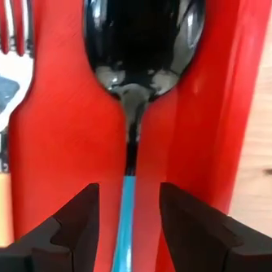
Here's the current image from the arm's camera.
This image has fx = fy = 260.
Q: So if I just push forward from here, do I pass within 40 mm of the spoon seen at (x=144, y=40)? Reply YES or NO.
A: NO
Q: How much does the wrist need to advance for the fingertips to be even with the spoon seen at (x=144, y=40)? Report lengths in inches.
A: 0.2 in
